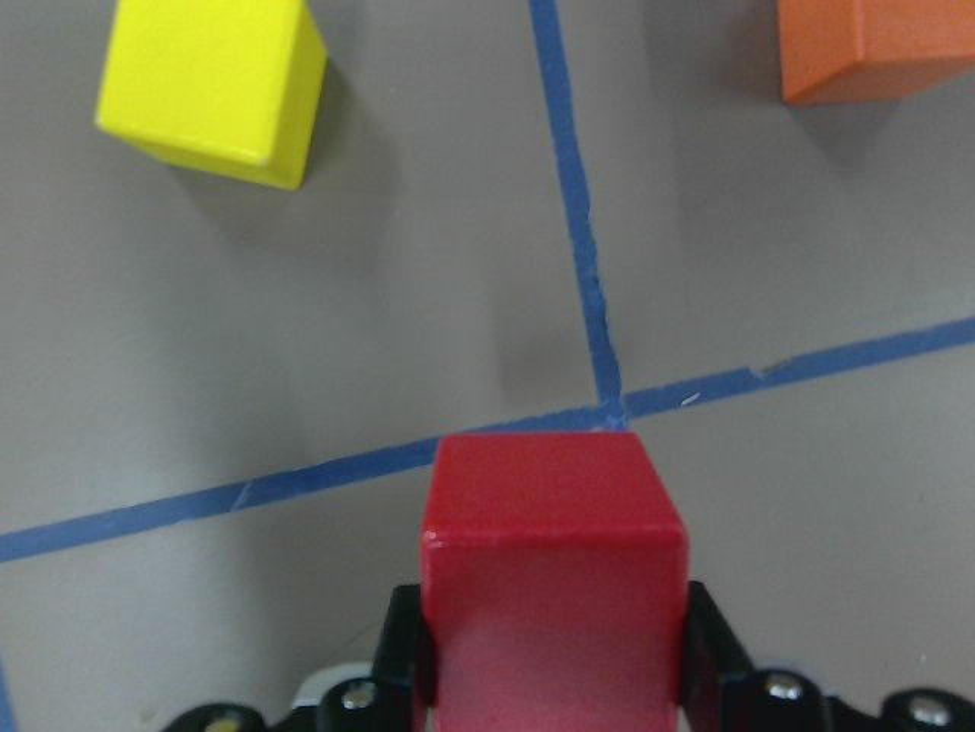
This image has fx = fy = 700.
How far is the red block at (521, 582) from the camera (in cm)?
13.3
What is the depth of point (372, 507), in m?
0.239
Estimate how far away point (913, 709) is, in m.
0.103
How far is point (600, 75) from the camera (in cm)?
22.5
